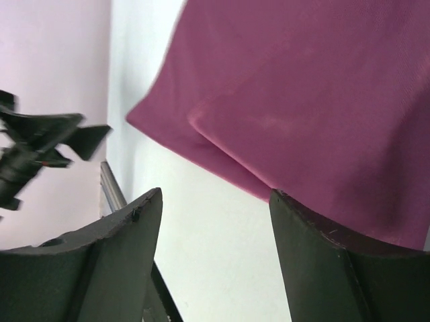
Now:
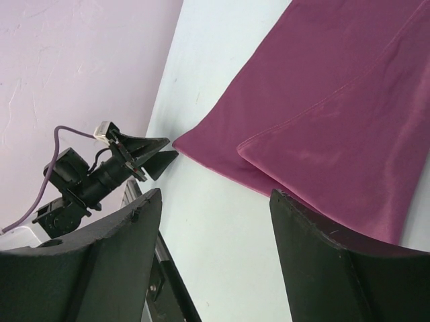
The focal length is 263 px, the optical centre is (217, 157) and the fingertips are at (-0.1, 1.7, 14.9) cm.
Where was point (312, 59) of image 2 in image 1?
out of view
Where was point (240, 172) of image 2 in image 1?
[197, 151]
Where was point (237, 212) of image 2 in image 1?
[200, 201]
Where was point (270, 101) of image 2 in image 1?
[220, 48]
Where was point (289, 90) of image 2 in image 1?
[241, 28]
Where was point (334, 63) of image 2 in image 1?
out of view
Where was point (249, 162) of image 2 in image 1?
[204, 136]
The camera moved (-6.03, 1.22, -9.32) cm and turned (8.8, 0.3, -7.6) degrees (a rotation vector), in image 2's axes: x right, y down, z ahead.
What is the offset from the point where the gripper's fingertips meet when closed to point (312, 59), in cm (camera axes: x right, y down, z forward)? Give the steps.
Same point in image 1: out of view, so can't triangulate
Depth by eye ≈ 31.2 cm
Right of the camera = (x - centre x) * depth / focal length = (312 - 217) * 31.2 / 263 = 11.3 cm
Down from the camera = (y - centre y) * depth / focal length = (59 - 157) * 31.2 / 263 = -11.6 cm
Offset = (right, down, depth) - fingertips = (11.3, -11.6, 31.2) - (-0.1, 1.7, 14.9) = (11.4, -13.3, 16.3) cm
Between the fingers? no
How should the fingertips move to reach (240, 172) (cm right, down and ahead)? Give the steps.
Same point in image 1: (197, 151)
Lens distortion: small
Corrected for the turn = (197, 151) rotated by (-8.8, -0.3, 7.6) degrees = (194, 189)
Disparity in x = 194 - 240 = -46 px
Pixels from centre = 194 - 217 = -23 px
Depth = (focal length * move right - pixels from centre * move ahead) / disparity = (263 * (-6.03) - (-23) * (-9.32)) / (-46) = (-1585.89 - 214.36) / (-46) = -1800.25 / (-46) = 39.1 cm
Right of the camera = (x - centre x) * depth / focal length = (240 - 217) * 39.1 / 263 = 3.4 cm
Down from the camera = (y - centre y) * depth / focal length = (172 - 157) * 39.1 / 263 = 2.2 cm
Offset = (right, down, depth) - fingertips = (3.4, 2.2, 39.1) - (-0.1, 1.7, 14.9) = (3.5, 0.5, 24.2) cm
Between the fingers? no
